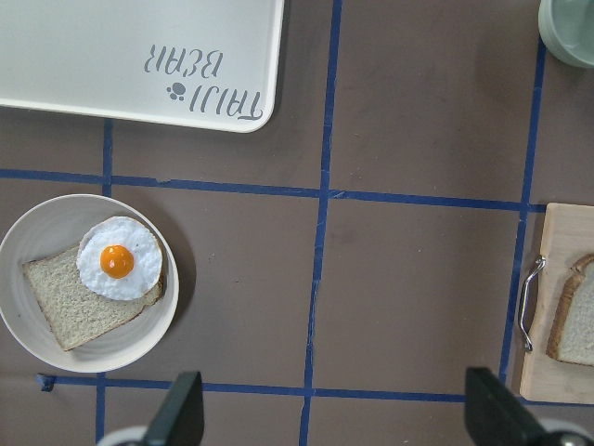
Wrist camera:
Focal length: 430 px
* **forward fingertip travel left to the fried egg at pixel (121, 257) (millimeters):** 288
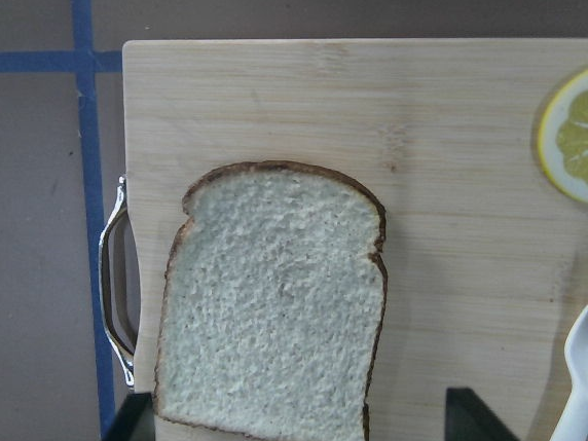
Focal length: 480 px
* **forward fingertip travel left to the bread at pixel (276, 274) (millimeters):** 56
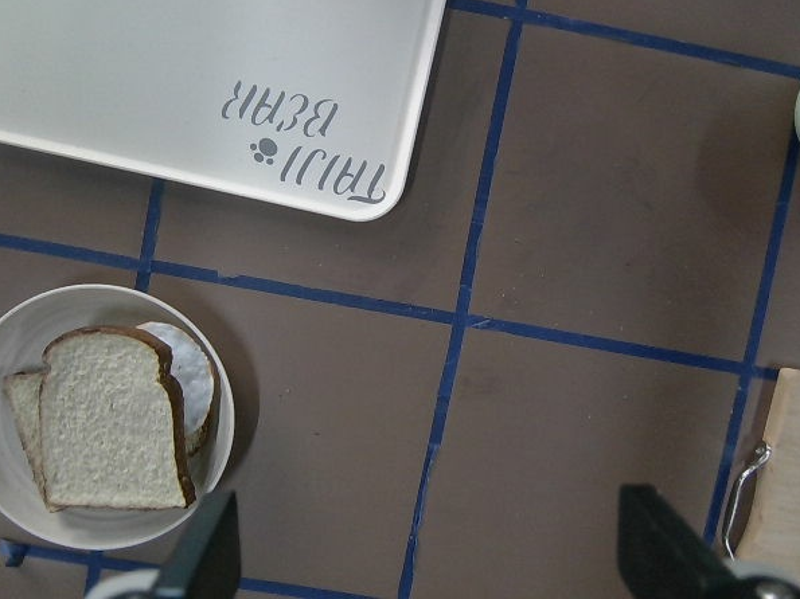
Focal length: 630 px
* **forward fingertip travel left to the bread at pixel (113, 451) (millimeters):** 267
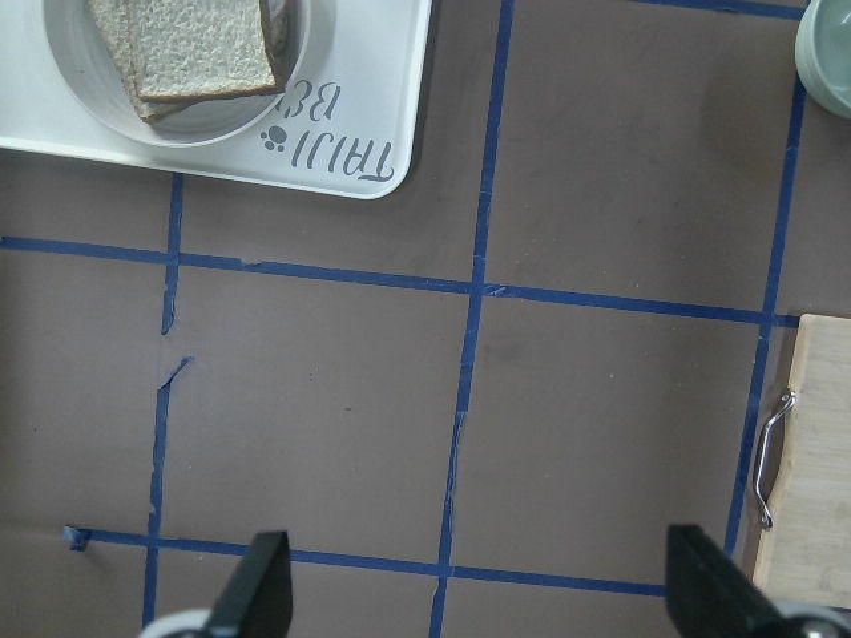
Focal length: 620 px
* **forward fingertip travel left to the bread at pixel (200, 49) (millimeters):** 276
